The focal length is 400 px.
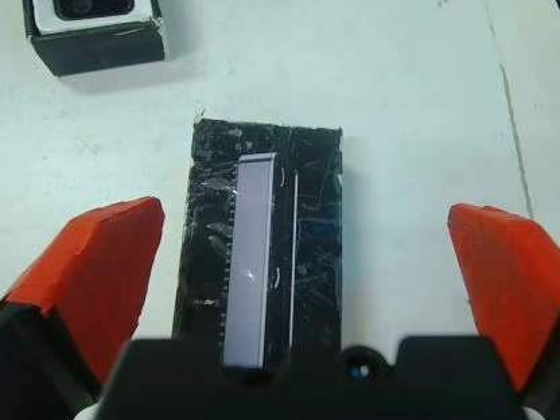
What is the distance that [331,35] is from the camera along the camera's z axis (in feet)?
0.637

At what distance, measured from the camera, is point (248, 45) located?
0.191 m

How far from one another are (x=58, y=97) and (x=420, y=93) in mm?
156

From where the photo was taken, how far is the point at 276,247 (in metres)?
0.132

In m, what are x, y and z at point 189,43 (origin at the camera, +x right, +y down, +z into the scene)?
(-0.040, -0.073, 0.190)

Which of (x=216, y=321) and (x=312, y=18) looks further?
(x=312, y=18)

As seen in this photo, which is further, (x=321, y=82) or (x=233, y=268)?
(x=321, y=82)

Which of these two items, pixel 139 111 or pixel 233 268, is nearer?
pixel 233 268

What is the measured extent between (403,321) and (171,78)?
0.140 m

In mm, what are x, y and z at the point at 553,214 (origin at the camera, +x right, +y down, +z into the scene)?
(119, 2, 169)

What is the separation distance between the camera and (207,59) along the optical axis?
7.38 inches

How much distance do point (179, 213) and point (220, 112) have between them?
1.87 inches

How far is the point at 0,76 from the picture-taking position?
183 mm

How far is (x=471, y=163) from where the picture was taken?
175mm

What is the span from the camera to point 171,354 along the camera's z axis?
0.193 ft

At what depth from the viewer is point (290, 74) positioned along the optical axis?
0.612 feet

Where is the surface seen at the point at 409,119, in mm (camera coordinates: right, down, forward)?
(58, -40, 181)

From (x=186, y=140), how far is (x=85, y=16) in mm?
57

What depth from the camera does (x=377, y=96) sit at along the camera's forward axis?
18.4cm

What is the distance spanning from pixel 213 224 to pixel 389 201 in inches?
2.99
